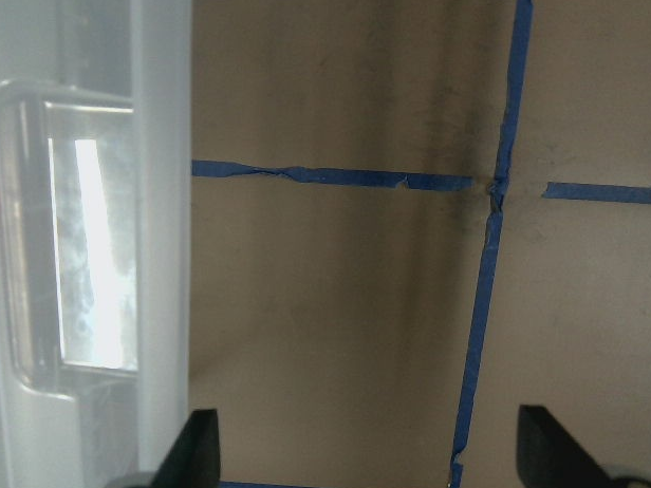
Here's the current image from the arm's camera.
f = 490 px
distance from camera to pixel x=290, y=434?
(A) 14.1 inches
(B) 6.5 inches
A
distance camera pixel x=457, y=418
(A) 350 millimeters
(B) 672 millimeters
A
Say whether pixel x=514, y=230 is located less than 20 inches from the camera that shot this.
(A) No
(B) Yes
B
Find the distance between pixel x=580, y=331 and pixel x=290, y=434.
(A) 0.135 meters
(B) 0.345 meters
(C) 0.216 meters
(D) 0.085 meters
C
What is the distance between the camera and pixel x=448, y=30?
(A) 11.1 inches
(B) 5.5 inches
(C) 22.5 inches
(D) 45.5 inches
A
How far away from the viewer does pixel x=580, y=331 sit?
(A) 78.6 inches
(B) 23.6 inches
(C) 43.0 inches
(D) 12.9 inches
D
